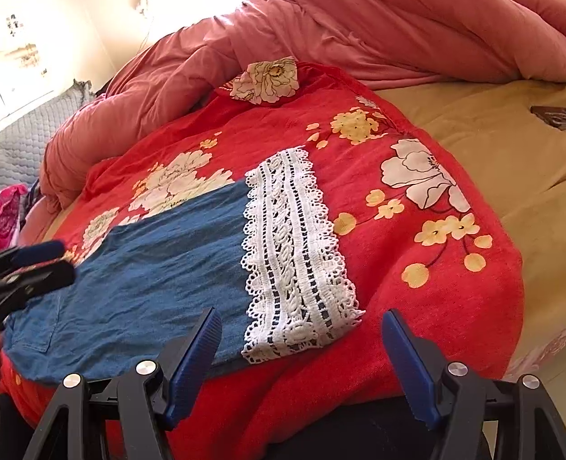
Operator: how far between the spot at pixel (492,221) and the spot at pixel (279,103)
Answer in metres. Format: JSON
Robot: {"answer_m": 0.444}
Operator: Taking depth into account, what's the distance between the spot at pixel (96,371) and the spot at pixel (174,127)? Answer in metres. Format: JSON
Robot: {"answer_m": 0.580}
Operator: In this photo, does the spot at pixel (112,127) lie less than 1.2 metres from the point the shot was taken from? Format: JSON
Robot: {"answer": true}
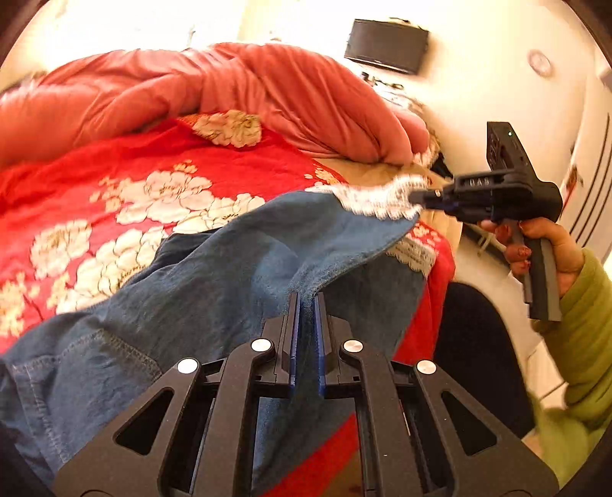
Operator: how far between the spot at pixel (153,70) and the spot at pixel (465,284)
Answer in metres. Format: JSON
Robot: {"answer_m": 0.843}
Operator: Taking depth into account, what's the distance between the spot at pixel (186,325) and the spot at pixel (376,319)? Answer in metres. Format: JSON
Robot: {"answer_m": 0.163}
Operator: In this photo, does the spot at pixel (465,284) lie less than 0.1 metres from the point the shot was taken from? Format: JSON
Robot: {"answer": false}
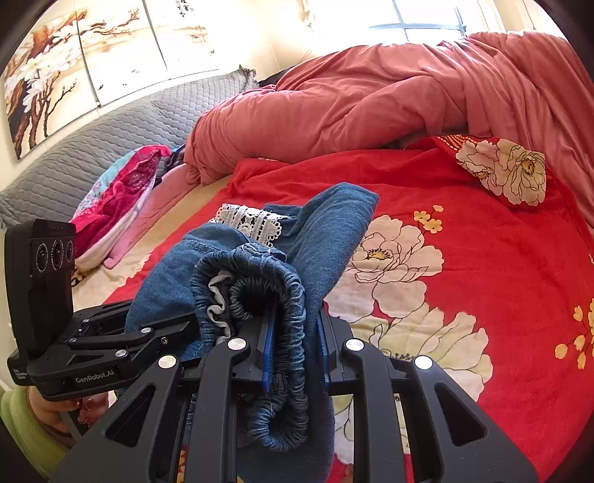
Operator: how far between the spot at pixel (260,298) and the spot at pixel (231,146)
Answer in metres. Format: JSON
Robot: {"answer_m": 0.651}
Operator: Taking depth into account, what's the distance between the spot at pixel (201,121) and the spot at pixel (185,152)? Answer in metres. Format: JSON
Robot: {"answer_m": 0.186}
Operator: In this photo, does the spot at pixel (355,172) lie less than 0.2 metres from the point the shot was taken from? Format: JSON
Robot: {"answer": false}
